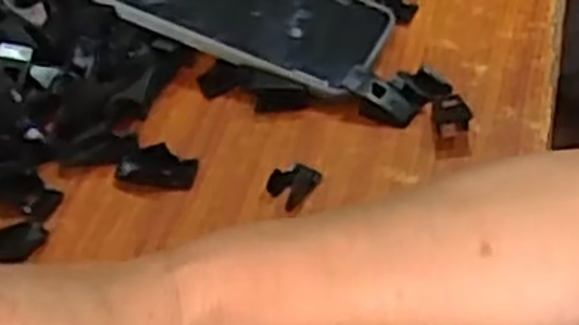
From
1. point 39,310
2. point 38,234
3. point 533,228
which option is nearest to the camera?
point 39,310

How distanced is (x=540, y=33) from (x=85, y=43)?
0.865 ft

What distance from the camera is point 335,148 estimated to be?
484 millimetres

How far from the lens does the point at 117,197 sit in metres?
0.481

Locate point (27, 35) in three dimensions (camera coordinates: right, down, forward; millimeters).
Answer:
(-146, -72, 523)

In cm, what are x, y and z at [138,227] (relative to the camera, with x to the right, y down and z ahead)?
(-7.6, 3.3, 46.7)

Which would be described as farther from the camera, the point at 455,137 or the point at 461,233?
the point at 455,137

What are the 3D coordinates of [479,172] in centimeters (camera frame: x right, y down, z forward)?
(8.0, 0.4, 37.9)

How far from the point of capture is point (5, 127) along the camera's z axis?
49.5cm

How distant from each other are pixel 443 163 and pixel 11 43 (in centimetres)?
24.2

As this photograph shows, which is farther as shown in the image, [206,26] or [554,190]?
[206,26]

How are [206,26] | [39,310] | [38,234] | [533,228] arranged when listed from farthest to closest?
[206,26]
[38,234]
[533,228]
[39,310]

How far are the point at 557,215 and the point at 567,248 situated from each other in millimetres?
14

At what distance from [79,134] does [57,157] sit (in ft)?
0.058

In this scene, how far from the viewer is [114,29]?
530 millimetres

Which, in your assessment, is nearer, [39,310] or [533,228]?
[39,310]

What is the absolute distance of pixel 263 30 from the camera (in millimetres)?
526

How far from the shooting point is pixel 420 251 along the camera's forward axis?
0.368 m

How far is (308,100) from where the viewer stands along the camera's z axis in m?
0.505

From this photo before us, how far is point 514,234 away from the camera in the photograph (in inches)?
14.46

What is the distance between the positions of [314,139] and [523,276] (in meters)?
0.161

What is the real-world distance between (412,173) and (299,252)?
121mm

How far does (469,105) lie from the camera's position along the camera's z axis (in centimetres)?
49.7
